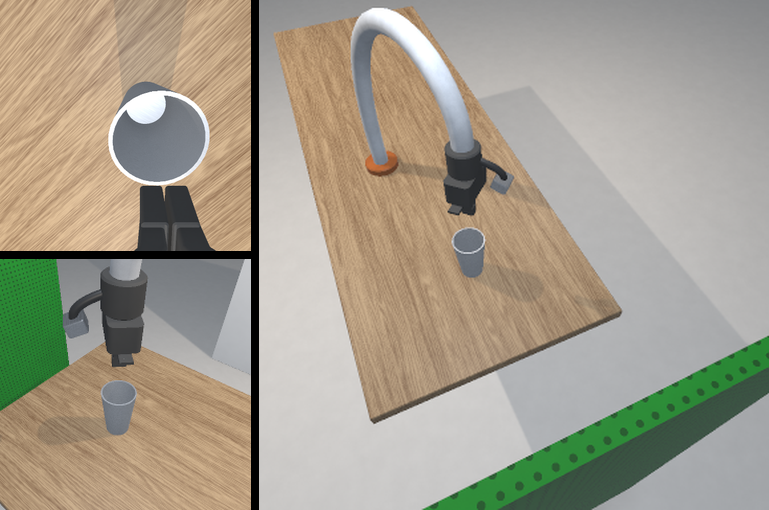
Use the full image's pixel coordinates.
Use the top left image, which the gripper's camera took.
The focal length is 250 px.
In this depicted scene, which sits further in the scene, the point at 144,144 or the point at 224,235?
the point at 224,235

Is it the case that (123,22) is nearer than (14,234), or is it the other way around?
(123,22)

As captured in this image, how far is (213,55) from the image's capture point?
0.855ft

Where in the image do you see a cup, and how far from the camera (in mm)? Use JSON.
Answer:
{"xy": [157, 135], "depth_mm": 250}

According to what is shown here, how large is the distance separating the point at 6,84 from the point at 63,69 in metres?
0.064

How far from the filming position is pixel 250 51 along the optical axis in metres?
0.259

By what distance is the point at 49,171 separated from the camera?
30.3 cm

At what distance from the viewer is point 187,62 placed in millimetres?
263

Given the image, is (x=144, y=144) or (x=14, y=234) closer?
(x=144, y=144)

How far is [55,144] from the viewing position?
0.957 ft

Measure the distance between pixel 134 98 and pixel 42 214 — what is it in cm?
23.8

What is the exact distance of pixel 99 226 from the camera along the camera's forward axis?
13.04 inches

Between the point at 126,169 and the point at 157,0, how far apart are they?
0.171 meters

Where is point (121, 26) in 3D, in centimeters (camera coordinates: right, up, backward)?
(-0.4, 10.1, -25.0)

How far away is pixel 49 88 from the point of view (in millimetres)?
270

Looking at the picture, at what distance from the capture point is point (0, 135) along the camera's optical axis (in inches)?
11.31

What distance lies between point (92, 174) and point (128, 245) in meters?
0.122

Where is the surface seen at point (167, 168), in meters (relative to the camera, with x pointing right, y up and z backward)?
(0.034, -0.035, -0.197)
